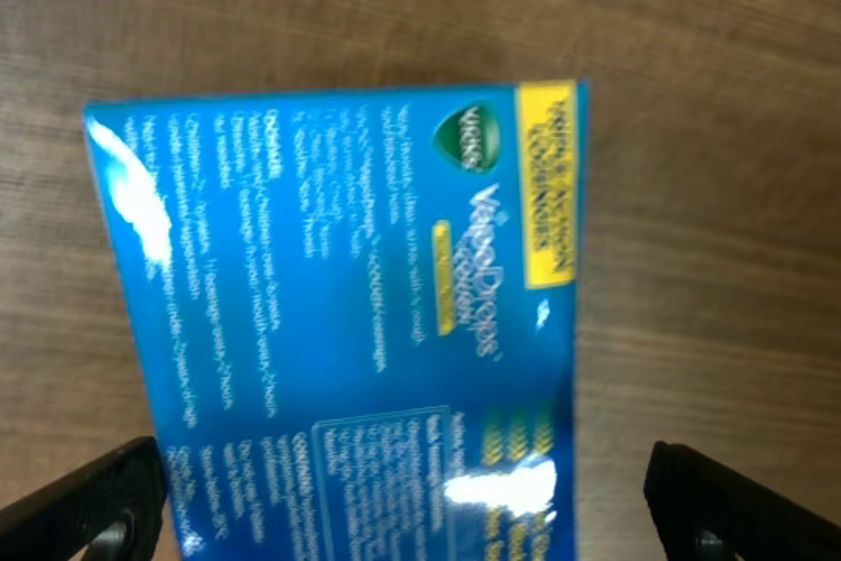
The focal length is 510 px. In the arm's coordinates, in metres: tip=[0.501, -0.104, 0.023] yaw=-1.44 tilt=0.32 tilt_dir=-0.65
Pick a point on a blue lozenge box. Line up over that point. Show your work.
Blue lozenge box: pixel (341, 223)
Going straight down, the gripper lands at: (418, 464)
Offset right in the image ≈ -0.013 m
Offset up in the image ≈ 0.045 m
Image right, in the arm's axes = (cos(yaw), sin(yaw)) = (cos(-1.44), sin(-1.44)) = (0.130, -0.991)
Image up, in the arm's axes = (-sin(yaw), cos(yaw)) = (0.991, 0.130)
Move = offset right × image right + offset up × image up = -0.013 × (0.130, -0.991) + 0.045 × (0.991, 0.130) = (0.043, 0.019) m
New position = tip + move = (0.501, -0.104) + (0.043, 0.019) = (0.544, -0.085) m
Distance to move = √(0.043² + 0.019²) = 0.047 m
Lined up to begin with (within 0.02 m)? 0.047 ≥ 0.02, so no
